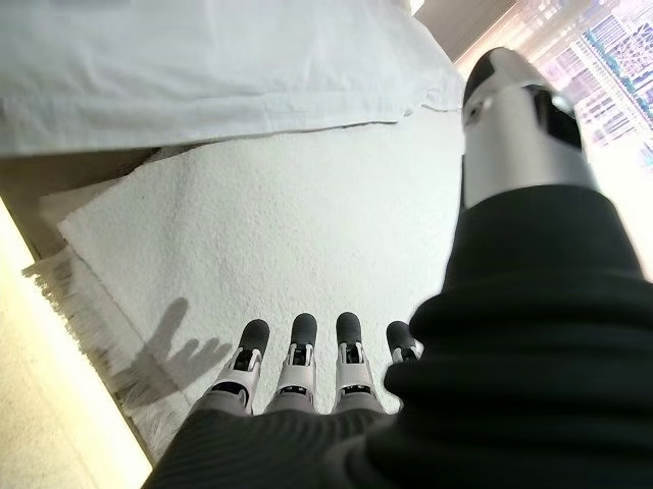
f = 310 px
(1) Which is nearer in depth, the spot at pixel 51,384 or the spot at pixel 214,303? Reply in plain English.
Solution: I'd say the spot at pixel 214,303.
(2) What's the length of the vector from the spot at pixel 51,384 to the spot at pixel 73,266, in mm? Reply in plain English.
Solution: ~237 mm
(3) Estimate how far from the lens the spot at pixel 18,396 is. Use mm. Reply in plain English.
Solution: Its depth is about 438 mm.
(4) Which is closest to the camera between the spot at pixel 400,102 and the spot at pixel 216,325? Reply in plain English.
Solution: The spot at pixel 216,325 is the nearer one.
